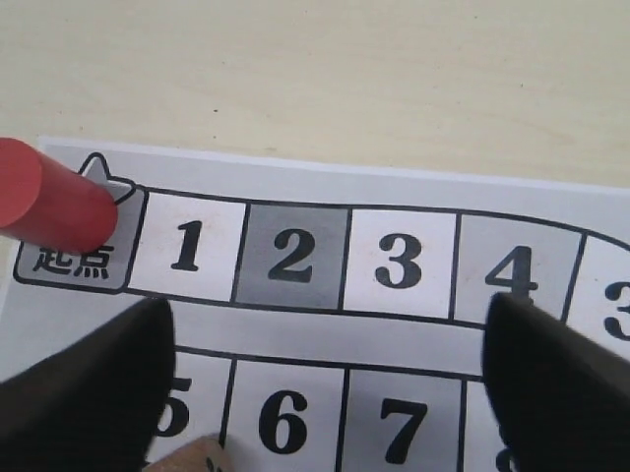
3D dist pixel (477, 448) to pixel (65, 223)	17.9 centimetres
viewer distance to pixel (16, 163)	17.0 centimetres
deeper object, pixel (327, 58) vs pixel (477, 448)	pixel (327, 58)
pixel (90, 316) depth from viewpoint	21.1 centimetres
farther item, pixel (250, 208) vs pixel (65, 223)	pixel (250, 208)
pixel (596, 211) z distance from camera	20.5 centimetres
